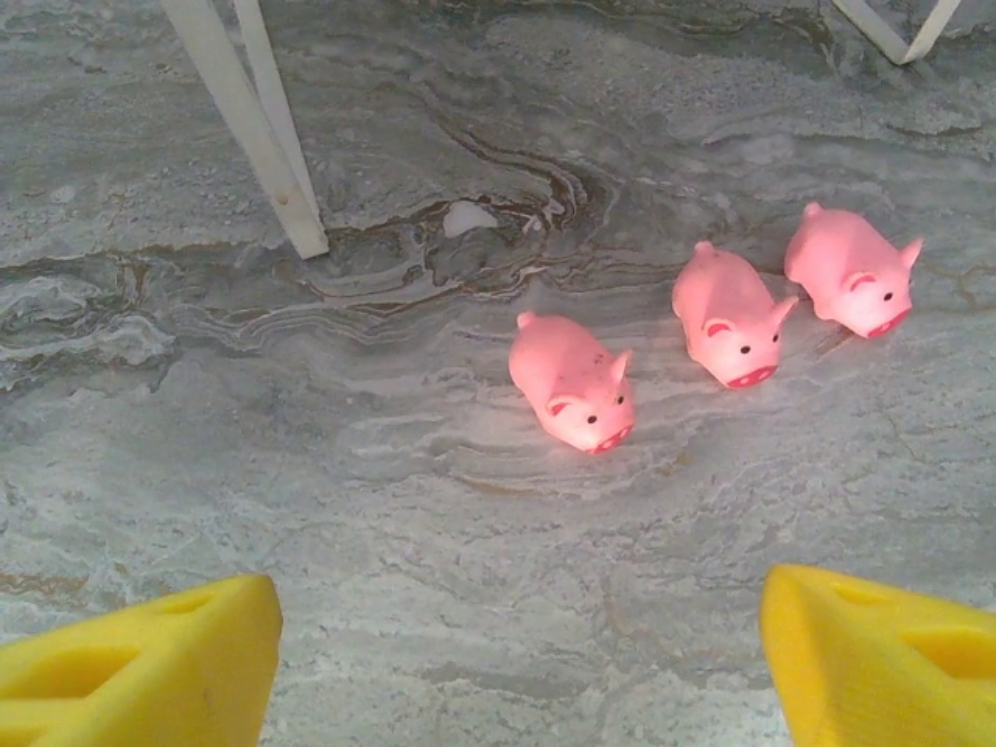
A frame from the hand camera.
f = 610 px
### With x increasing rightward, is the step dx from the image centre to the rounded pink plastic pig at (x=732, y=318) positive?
Yes.

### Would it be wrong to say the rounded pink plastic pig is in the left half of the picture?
Yes.

